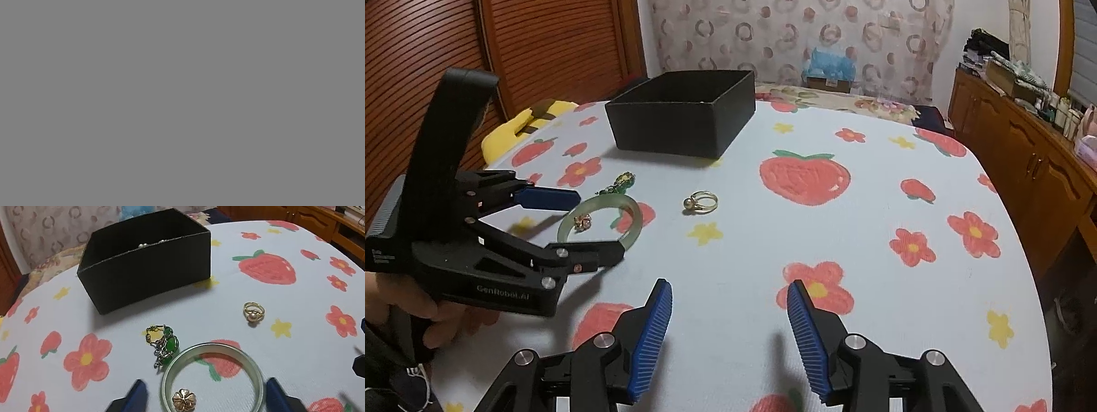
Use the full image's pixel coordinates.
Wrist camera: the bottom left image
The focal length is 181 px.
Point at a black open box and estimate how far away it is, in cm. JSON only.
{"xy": [148, 262], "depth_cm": 14.7}
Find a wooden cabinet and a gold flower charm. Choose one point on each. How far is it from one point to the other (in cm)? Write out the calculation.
Wooden cabinet: pixel (309, 212), depth ≈ 92.3 cm
Gold flower charm: pixel (183, 400), depth ≈ 11.3 cm
Difference across the image ≈ 117.8 cm
Depth difference = 92.3 − 11.3 = 81.0 cm
Total distance = √(difference across the image² + depth difference²) = √(117.8² + 81.0²) = 143.0 cm
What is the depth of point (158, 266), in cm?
15.6
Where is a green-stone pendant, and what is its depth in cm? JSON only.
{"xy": [165, 346], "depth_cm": 13.6}
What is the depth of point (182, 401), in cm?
11.2
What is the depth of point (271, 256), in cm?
23.0
